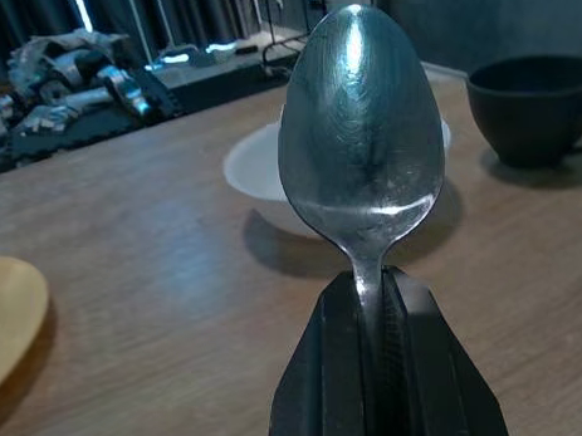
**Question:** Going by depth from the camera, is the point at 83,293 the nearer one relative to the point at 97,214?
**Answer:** Yes

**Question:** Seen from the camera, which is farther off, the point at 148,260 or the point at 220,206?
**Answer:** The point at 220,206 is the more distant one.

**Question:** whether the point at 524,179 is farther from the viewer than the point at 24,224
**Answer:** No

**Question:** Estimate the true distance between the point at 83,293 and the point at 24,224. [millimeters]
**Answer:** It's about 147 millimeters.

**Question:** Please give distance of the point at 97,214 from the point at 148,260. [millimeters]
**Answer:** ~103 millimeters

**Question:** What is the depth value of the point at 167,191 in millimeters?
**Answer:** The camera is 429 millimeters from the point at 167,191.

